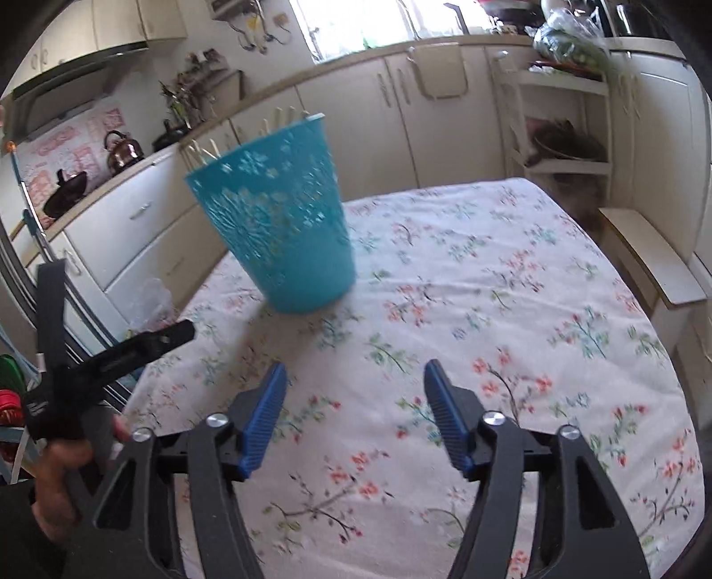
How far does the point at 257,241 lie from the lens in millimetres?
198

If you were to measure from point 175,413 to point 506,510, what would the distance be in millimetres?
262

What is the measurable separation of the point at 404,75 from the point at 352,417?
3.472 feet

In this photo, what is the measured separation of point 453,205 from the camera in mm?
331

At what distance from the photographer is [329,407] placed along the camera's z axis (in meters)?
0.173

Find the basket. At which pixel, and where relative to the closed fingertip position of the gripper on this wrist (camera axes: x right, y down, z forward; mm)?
(280, 227), offset (-57, -89, 63)

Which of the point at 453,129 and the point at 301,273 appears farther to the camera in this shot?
the point at 453,129

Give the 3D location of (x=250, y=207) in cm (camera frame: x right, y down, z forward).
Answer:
(-7.5, -6.5, 17.7)

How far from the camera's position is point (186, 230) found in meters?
1.195

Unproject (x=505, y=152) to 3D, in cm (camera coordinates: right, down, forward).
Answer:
(57.2, -56.0, 82.3)

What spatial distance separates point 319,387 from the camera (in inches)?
7.41

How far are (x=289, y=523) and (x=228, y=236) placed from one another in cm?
21.1

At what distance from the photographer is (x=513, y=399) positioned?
13.5cm

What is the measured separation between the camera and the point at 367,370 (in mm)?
188

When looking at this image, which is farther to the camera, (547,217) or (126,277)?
(126,277)

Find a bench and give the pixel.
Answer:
(649, 258)

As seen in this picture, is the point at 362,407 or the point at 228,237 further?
the point at 228,237

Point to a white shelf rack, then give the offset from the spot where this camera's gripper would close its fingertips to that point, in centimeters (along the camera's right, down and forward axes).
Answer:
(569,167), offset (65.2, -43.7, 44.0)

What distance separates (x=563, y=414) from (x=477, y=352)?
0.074m

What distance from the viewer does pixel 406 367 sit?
18.0 centimetres
